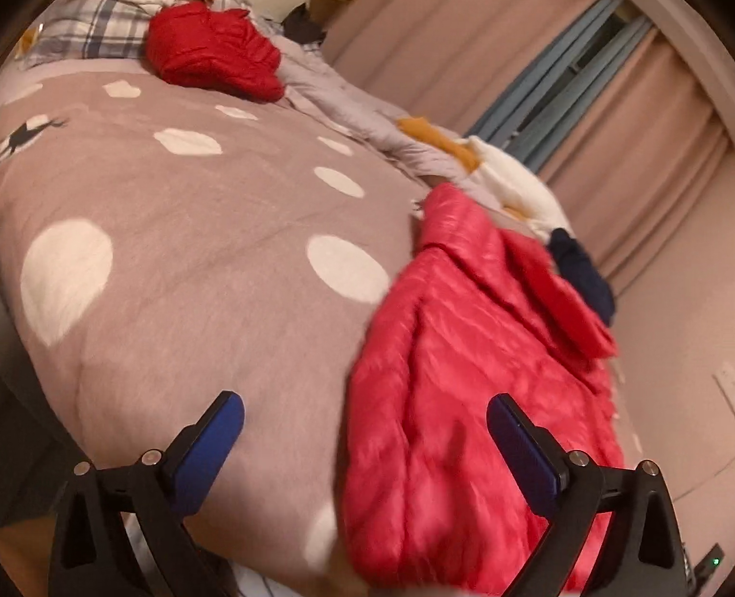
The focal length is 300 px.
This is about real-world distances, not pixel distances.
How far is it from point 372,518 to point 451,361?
90 millimetres

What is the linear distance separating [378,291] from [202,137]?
236mm

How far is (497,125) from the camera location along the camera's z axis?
3.972ft

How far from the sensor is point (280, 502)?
3.37 inches

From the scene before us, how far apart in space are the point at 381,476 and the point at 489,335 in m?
0.152

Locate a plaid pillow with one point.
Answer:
[91,25]

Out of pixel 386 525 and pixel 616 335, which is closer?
pixel 386 525

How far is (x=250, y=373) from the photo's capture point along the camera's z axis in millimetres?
116

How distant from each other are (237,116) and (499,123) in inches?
53.73

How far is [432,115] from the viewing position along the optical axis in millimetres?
1302

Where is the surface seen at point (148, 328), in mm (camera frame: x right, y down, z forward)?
(-91, 11, 99)

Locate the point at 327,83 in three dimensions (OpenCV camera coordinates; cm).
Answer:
(-12.8, -69.0, 76.1)

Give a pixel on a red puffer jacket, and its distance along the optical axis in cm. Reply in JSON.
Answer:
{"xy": [470, 380], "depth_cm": 15.3}

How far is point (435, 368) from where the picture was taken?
0.461 feet

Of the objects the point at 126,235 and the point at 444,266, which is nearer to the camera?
the point at 126,235

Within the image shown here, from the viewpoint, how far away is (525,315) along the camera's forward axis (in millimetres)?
279

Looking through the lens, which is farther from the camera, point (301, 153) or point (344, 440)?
point (301, 153)

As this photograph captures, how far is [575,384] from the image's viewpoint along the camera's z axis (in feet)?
0.926

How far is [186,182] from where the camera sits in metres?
0.174
